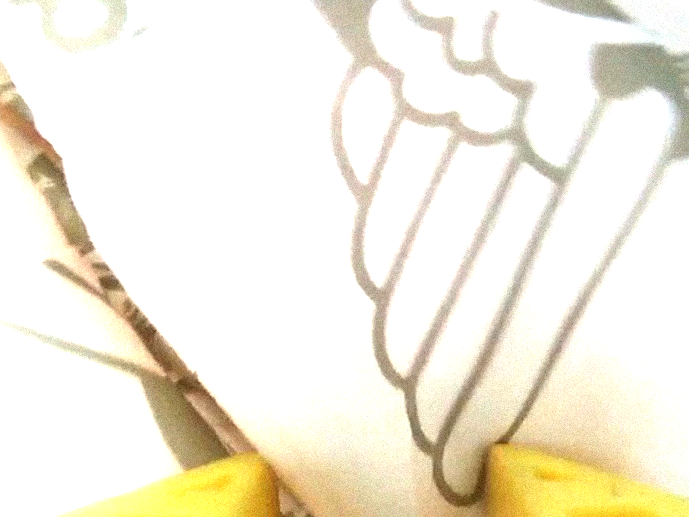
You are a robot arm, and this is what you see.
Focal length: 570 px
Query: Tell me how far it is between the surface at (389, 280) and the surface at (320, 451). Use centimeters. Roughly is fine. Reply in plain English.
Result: Somewhere around 3 centimetres.
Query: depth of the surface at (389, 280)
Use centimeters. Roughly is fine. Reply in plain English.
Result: 8 centimetres, roughly.
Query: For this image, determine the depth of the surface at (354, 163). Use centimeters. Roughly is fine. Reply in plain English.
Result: The depth is 8 centimetres.
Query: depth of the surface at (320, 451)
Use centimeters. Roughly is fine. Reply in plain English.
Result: It's roughly 9 centimetres from the lens.
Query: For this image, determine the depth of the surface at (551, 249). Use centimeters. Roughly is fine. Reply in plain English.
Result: Somewhere near 8 centimetres.
